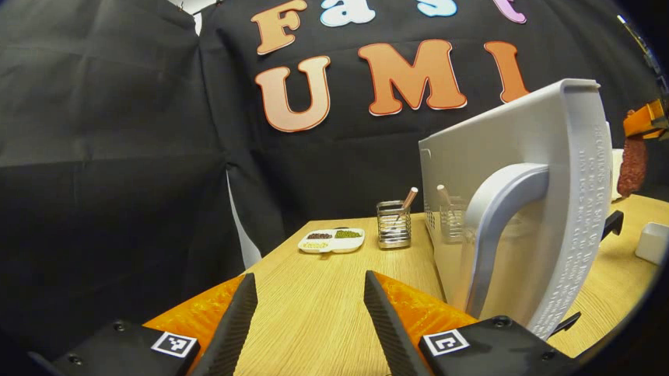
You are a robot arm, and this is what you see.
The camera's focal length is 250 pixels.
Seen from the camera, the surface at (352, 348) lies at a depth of 9.2 inches.
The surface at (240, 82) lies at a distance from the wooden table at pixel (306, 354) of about 43.5 inches.
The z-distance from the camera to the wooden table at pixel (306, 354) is 8.8 inches.
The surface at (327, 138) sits 36.2 inches from the camera.
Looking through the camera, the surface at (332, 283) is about 16.3 inches away.
